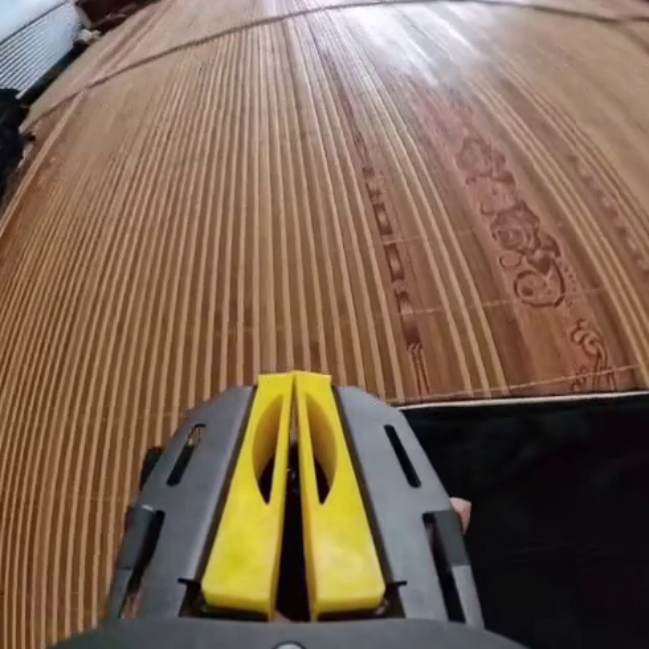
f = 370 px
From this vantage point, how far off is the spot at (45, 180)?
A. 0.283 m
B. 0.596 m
B.
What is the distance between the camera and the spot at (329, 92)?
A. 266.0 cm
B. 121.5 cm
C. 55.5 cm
C.
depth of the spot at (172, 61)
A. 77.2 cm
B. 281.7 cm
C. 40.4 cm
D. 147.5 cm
A.
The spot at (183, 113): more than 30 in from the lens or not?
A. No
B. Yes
A.
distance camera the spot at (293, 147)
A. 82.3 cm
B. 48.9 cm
B.
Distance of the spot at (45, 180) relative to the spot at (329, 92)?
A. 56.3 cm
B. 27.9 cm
A.
